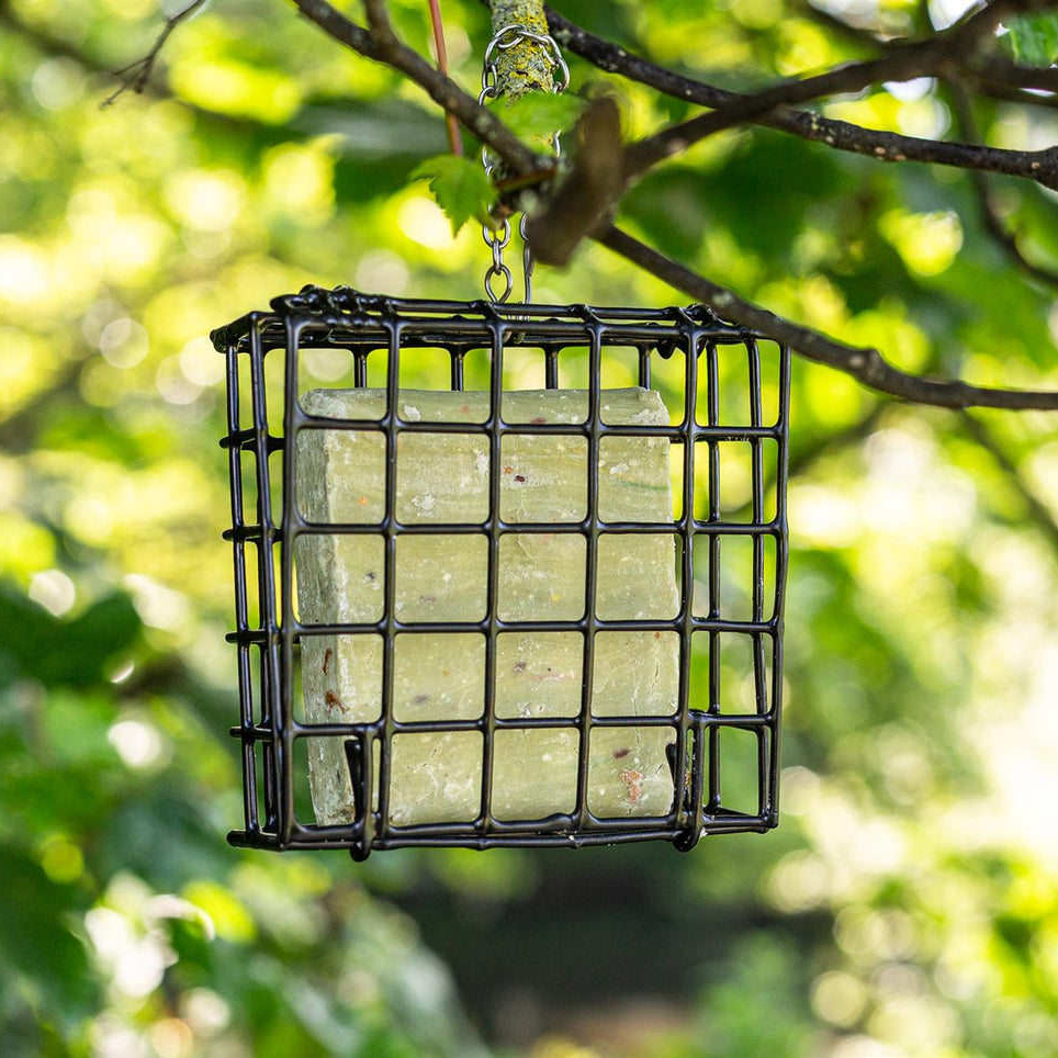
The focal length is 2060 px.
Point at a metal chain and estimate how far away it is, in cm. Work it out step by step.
Position in the image: (491, 160)
Opposite edges: (501, 300), (522, 27)
Apparent size = sqrt((522 - 501)^2 + (300 - 27)^2) = 274 px
Actual size: about 7.5 cm
Distance = focal length * actual size / apparent size = 2060 * 7.5 / 274 = 56.4 cm
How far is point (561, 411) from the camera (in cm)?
56.3
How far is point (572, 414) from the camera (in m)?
0.562
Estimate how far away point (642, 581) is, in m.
0.575
